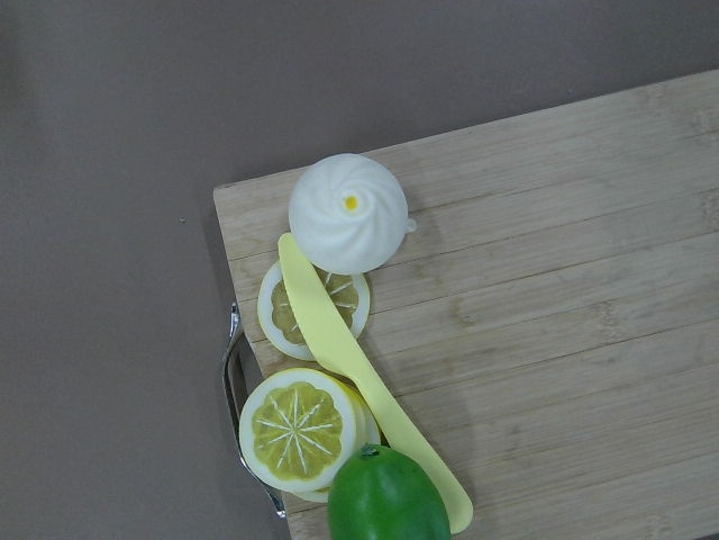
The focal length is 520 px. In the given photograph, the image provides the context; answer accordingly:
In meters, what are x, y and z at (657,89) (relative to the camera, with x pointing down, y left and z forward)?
(-0.099, -0.161, 0.282)

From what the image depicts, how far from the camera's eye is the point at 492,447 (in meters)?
0.27

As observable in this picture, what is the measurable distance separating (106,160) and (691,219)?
32.0 centimetres

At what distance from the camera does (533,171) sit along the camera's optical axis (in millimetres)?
278

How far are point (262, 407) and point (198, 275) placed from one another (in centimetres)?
8.5

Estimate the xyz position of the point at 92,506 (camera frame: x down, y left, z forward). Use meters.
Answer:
(0.126, 0.144, 0.280)

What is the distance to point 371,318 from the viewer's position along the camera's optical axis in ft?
0.89

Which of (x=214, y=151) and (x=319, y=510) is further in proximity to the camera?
(x=214, y=151)

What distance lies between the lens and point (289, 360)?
0.27 metres

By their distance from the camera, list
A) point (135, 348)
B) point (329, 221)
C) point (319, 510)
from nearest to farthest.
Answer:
point (329, 221) → point (319, 510) → point (135, 348)

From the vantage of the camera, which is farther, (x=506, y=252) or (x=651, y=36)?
(x=651, y=36)

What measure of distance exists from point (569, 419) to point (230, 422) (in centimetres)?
17.8

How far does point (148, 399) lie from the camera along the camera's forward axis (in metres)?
0.28

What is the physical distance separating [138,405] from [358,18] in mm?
249

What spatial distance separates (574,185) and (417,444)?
6.23 inches

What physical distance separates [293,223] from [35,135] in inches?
6.54

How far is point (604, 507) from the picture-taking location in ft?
0.88

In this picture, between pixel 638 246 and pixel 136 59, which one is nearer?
pixel 638 246

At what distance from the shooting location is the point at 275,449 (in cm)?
25.1

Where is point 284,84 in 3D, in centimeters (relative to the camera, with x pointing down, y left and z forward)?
(-10.6, 4.3, 29.6)

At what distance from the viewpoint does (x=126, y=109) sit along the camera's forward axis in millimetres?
294

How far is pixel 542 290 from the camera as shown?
0.27 meters

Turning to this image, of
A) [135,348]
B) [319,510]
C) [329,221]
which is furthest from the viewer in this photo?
[135,348]
